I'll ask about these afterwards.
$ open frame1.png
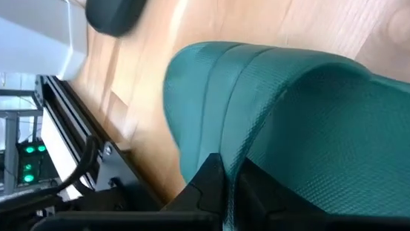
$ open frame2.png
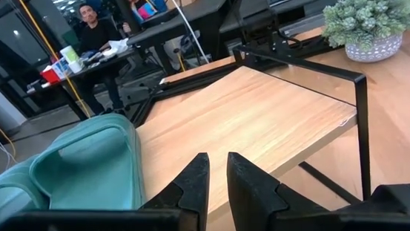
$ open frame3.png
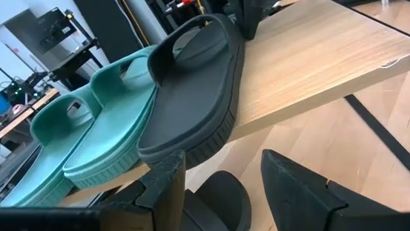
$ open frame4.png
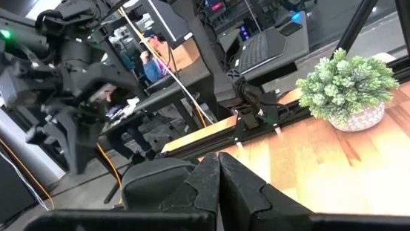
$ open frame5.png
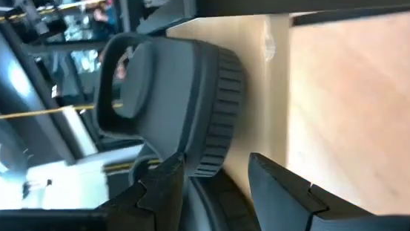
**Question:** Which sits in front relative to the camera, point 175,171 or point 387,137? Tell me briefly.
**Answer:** Point 175,171.

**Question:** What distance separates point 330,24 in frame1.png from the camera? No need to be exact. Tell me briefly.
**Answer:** Maybe 14 cm.

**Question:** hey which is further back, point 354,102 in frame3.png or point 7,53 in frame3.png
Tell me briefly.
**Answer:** point 7,53 in frame3.png

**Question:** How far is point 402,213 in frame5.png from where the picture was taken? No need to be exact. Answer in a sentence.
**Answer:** It's roughly 22 cm from the lens.

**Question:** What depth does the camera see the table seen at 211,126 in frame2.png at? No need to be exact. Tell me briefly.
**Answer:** About 29 cm.

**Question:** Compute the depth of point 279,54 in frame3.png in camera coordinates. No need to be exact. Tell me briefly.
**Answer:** Maybe 23 cm.

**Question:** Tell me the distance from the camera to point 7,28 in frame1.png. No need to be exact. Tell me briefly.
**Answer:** Around 27 cm.

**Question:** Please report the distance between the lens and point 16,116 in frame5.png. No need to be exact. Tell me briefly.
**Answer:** Around 354 cm.

